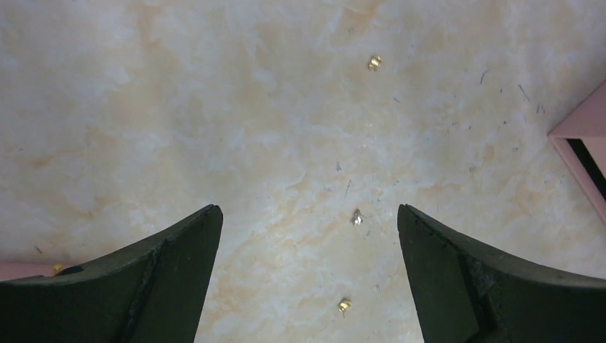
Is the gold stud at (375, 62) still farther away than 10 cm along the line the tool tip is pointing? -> yes
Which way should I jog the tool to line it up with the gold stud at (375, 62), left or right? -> Easy: right.
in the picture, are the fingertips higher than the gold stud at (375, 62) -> No.
